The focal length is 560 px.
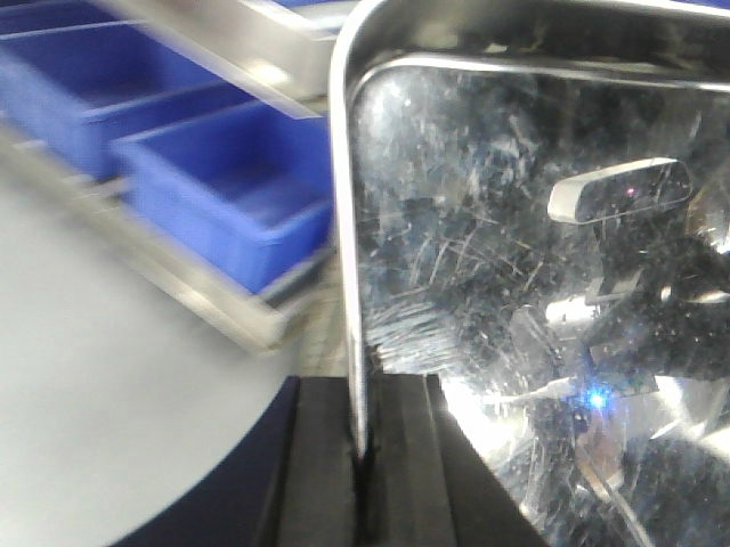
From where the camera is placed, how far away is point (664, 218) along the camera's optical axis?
0.571ft

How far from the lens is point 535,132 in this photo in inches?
6.36

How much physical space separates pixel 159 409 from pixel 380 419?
1.040 metres

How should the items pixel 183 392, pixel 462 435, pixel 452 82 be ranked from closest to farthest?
pixel 462 435 < pixel 452 82 < pixel 183 392

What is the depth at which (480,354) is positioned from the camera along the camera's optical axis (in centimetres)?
15.8

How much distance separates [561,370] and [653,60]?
9.3 centimetres

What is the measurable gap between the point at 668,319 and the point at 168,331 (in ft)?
3.698

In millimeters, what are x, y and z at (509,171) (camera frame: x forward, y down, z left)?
(160, -22, -45)

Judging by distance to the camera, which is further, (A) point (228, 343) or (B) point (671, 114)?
(A) point (228, 343)

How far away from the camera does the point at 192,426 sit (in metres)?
1.041

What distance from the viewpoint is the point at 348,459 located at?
0.311 ft

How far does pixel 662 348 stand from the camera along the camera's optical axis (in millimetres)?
173

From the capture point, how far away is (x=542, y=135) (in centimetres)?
16.2

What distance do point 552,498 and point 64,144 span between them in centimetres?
108.2

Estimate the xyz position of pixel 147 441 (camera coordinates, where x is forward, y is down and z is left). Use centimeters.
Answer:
(103.0, 35.2, 37.0)

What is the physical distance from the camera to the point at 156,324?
1170mm

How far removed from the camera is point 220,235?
1.262 meters

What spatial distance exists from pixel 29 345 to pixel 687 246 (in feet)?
3.653

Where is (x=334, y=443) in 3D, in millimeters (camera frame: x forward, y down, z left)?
(97, 34, 3)

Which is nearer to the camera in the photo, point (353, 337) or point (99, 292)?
point (353, 337)

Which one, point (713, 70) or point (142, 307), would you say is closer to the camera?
point (713, 70)

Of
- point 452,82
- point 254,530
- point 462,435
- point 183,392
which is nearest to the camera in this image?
point 254,530

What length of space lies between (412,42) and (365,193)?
0.045 m
